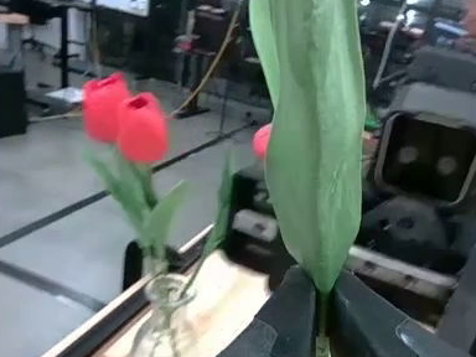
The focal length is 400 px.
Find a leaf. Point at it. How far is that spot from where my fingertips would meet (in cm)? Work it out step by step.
Where the fingertips would meet: pixel (321, 288), depth ≈ 11.0 cm
Leaf: pixel (314, 176), depth ≈ 9.8 cm
Ahead = object depth - fingertip depth = 9.8 - 11.0 = -1.2 cm
Right of the fingertips ≈ -0.3 cm
Down from the fingertips ≈ -2.9 cm
Straight-line distance = √(ahead² + right² + down²) = √((-1.2)² + (-0.3)² + (-2.9)²) = 3.2 cm
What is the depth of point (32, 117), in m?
3.519
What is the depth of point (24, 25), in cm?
312.5
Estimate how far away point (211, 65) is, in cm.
421.1
